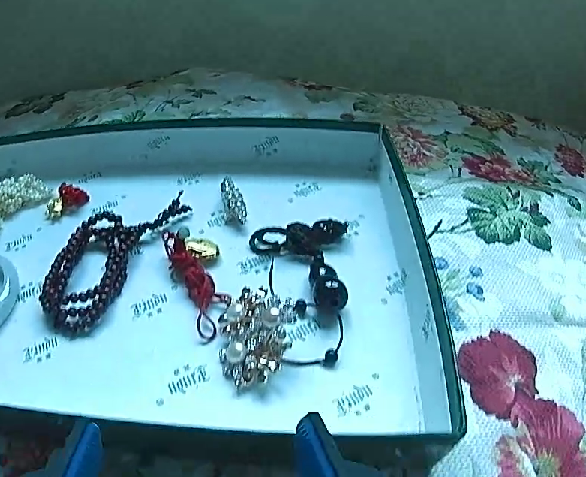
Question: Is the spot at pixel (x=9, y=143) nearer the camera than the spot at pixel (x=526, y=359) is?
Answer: No.

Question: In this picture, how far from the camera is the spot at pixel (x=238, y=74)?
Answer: Depth: 45.1 centimeters.

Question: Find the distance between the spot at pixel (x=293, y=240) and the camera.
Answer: 24.6 centimeters.

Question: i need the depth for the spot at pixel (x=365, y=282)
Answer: It's roughly 23.9 centimeters from the lens.

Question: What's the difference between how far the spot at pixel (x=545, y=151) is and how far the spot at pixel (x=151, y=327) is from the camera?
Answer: It's 20.8 centimeters deeper.

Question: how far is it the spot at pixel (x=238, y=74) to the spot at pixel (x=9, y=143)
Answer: ~24.0 centimeters

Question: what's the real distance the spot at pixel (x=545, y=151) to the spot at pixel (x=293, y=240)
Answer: Roughly 32.8 centimeters in a straight line.

